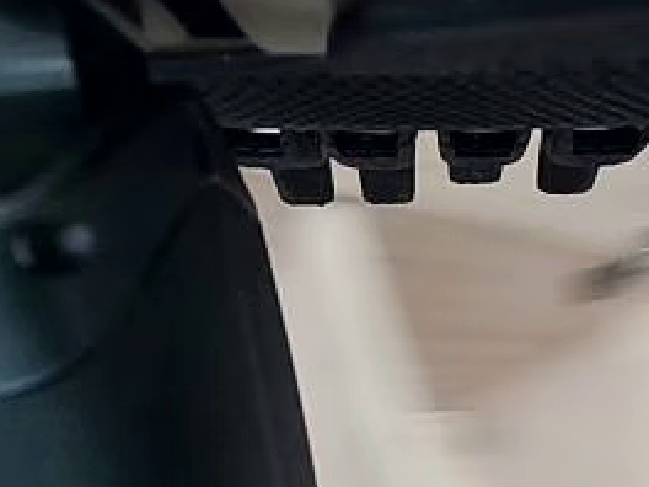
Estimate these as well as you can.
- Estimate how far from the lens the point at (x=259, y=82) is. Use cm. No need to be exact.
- Close to 8 cm.
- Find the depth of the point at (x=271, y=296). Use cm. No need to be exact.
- Depth: 7 cm.
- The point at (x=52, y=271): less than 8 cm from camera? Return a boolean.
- True
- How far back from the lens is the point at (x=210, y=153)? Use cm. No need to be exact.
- About 6 cm.
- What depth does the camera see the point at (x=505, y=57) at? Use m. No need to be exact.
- 0.06 m, roughly.
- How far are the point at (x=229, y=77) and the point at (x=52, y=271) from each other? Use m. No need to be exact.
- 0.03 m
